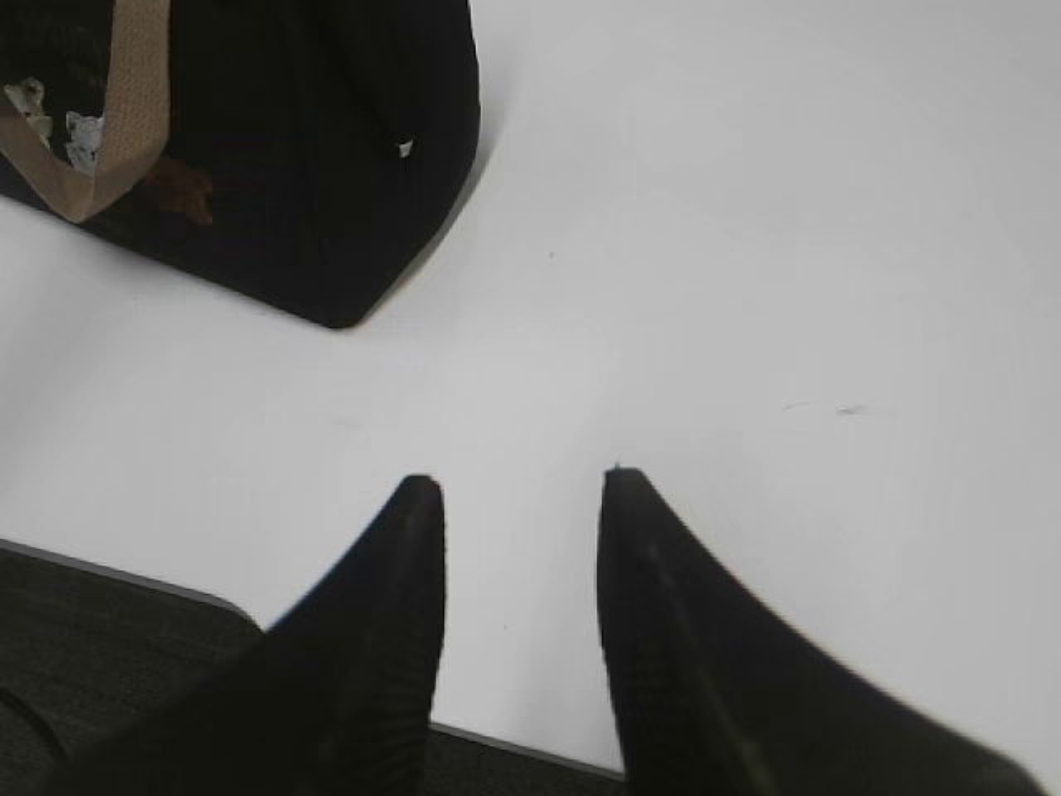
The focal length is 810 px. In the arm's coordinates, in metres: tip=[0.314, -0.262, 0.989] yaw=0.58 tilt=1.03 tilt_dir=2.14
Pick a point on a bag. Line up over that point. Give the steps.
Bag: pixel (299, 151)
Where the gripper would land: (506, 774)
Offset right in the image ≈ -0.088 m
Offset up in the image ≈ 0.221 m
Image right, in the arm's axes = (cos(yaw), sin(yaw)) = (cos(0.58), sin(0.58)) = (0.836, 0.548)
Image up, in the arm's axes = (-sin(yaw), cos(yaw)) = (-0.548, 0.836)
Move = offset right * image right + offset up * image up = -0.088 * (0.836, 0.548) + 0.221 * (-0.548, 0.836) = (-0.195, 0.137) m
New position = tip + move = (0.314, -0.262) + (-0.195, 0.137) = (0.119, -0.125) m
Distance to move = sqrt((-0.195)^2 + 0.137^2) = 0.238 m
Lined up before the move (within 0.02 m)? 0.238 >= 0.02, so no
